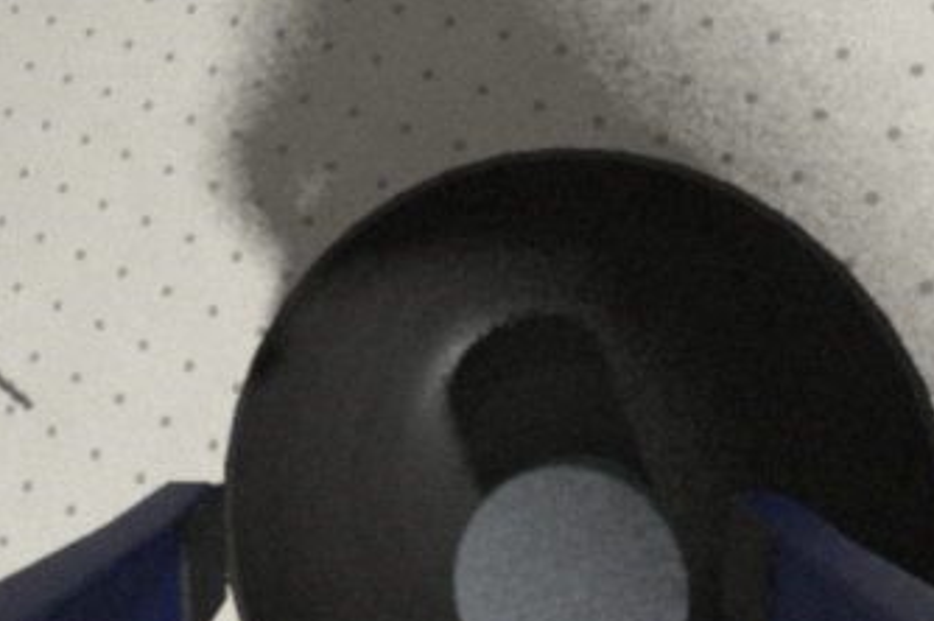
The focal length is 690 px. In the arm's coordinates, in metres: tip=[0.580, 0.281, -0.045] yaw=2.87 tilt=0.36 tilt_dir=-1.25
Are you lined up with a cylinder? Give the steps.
Cylinder: pixel (571, 583)
Spot straight below the gripper: (506, 522)
Offset right in the image ~ 0.015 m
Offset up in the image ~ -0.012 m
Image right, in the arm's axes = (cos(yaw), sin(yaw)) = (cos(2.87), sin(2.87)) = (-0.963, 0.268)
Image up, in the arm's axes = (-sin(yaw), cos(yaw)) = (-0.268, -0.963)
Move = offset right * image right + offset up * image up = 0.015 * (-0.963, 0.268) + (-0.012) * (-0.268, -0.963) = (-0.011, 0.016) m
Goal = tip + move = (0.580, 0.281) + (-0.011, 0.016) = (0.569, 0.297) m
Distance to move = sqrt((-0.011)**2 + 0.016**2) = 0.019 m
Lined up (within 0.02 m)? 0.019 < 0.02, so yes
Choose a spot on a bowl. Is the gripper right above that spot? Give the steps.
Bowl: pixel (518, 373)
Spot straight below the gripper: (506, 522)
Offset right in the image ~ -0.008 m
Offset up in the image ~ 0.039 m
Image right, in the arm's axes = (cos(yaw), sin(yaw)) = (cos(2.87), sin(2.87)) = (-0.963, 0.268)
Image up, in the arm's axes = (-sin(yaw), cos(yaw)) = (-0.268, -0.963)
Move = offset right * image right + offset up * image up = -0.008 * (-0.963, 0.268) + 0.039 * (-0.268, -0.963) = (-0.003, -0.040) m
Goal = tip + move = (0.580, 0.281) + (-0.003, -0.040) = (0.577, 0.241) m
Distance to move = sqrt((-0.003)**2 + (-0.040)**2) = 0.040 m
Lined up (within 0.02 m)? 0.040 >= 0.02, so no
